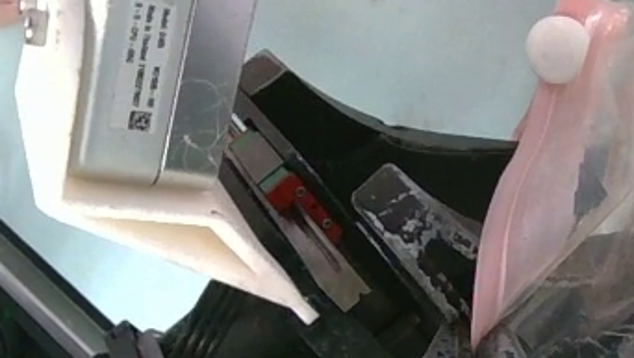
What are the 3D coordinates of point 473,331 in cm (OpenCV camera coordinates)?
(2.7, 2.6, 13.2)

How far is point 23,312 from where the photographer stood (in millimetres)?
447

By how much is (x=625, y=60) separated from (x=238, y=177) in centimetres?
10.0

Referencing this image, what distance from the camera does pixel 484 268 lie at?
14.3cm

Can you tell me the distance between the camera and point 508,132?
1.038ft

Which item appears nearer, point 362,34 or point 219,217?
point 219,217

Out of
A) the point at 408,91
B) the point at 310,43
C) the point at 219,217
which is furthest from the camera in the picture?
the point at 310,43

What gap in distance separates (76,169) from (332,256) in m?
0.052

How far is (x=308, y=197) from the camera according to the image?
0.554 ft

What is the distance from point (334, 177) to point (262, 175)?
0.039 metres

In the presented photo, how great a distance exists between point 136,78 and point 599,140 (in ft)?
0.357

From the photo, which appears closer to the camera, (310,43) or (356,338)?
(356,338)

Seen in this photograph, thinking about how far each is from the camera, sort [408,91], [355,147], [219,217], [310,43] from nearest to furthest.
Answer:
[219,217] → [355,147] → [408,91] → [310,43]

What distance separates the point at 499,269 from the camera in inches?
5.66

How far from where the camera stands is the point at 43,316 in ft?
1.449

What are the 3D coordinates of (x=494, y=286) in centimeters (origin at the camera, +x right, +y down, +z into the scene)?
(3.1, 1.9, 13.9)

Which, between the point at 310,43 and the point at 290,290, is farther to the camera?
the point at 310,43

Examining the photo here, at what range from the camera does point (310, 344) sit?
15.4 centimetres

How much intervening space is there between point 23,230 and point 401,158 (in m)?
0.308

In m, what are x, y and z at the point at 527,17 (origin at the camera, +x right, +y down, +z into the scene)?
(0.085, -0.065, 0.318)

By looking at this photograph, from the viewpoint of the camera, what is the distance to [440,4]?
13.41 inches

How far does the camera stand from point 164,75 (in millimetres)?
126
